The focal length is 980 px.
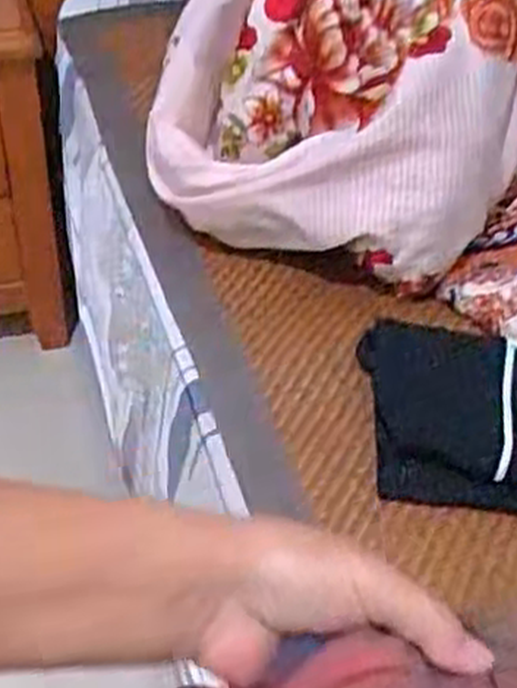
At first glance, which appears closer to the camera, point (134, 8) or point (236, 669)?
point (236, 669)

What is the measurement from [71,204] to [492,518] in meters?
0.671

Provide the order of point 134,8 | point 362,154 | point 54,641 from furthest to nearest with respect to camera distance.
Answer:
point 134,8
point 362,154
point 54,641

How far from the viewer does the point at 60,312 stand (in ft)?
4.847

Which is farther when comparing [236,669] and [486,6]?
[486,6]

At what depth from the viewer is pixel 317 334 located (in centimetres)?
78.8

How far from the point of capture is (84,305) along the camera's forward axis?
3.804 ft

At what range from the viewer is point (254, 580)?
0.347 m

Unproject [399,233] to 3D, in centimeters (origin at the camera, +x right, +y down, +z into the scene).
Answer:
(11.1, -8.7, 77.6)

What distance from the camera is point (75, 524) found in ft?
1.126

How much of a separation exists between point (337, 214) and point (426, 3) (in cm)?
18.3

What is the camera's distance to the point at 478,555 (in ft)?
2.126

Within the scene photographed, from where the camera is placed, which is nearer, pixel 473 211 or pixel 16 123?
pixel 473 211

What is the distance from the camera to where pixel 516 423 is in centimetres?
69.7

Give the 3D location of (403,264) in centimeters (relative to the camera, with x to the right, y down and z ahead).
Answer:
(11.7, -6.4, 78.8)

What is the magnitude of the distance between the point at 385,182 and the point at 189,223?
0.187 m

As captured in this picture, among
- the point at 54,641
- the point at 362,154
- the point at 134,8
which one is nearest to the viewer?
the point at 54,641

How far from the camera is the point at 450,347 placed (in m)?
0.765

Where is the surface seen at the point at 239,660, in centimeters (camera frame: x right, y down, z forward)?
(-0.7, 11.7, 35.6)

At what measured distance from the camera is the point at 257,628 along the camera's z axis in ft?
1.158

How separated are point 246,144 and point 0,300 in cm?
72.6

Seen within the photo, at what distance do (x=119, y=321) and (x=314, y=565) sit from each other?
2.129 feet

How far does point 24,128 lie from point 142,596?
1081 millimetres
